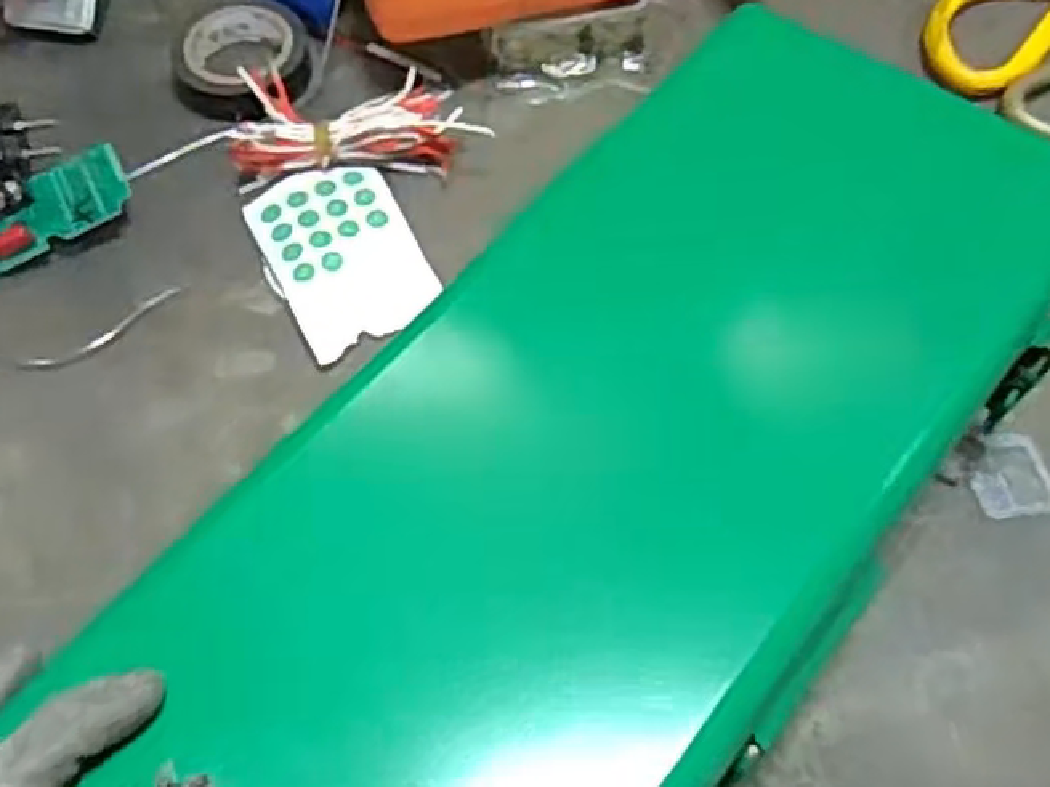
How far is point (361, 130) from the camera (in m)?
0.479
